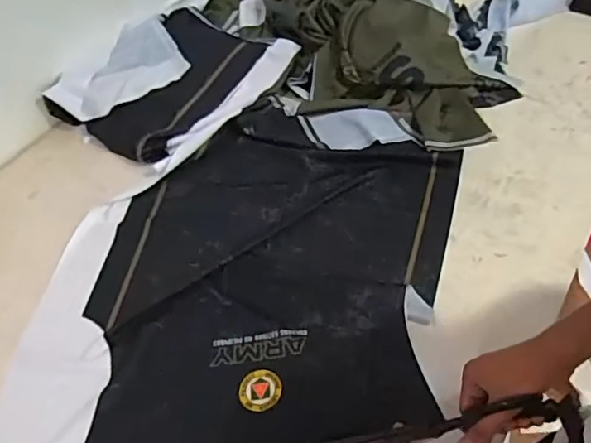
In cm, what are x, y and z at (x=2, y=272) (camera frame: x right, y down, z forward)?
(-37.3, 6.7, 75.9)

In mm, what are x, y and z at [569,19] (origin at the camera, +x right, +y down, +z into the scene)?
(510, -374, 977)

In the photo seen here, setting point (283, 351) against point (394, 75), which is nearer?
point (283, 351)

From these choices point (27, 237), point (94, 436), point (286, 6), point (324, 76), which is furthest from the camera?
point (286, 6)

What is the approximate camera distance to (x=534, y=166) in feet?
2.50

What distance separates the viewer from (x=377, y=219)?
72.9 cm

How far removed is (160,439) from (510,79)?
0.73 meters

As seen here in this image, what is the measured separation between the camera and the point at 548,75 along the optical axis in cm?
87.4

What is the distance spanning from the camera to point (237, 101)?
2.909 feet

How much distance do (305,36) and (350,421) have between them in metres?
0.63

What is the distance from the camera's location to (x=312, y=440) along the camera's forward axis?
0.56 metres

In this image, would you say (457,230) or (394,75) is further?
(394,75)

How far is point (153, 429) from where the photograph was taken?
59.5cm

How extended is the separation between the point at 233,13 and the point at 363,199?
0.47m

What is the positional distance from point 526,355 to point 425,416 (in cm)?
13.3

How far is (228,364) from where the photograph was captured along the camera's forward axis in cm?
63.2

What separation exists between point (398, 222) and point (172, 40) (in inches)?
20.33

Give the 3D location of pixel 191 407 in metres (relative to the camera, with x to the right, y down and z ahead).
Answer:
(-0.109, 0.203, 0.604)

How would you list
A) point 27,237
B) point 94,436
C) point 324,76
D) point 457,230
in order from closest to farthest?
point 94,436 → point 457,230 → point 27,237 → point 324,76

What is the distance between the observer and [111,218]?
31.17 inches

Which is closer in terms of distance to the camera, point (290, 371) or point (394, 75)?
point (290, 371)

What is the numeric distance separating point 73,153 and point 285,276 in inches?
16.32

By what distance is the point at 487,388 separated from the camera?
49.1 centimetres
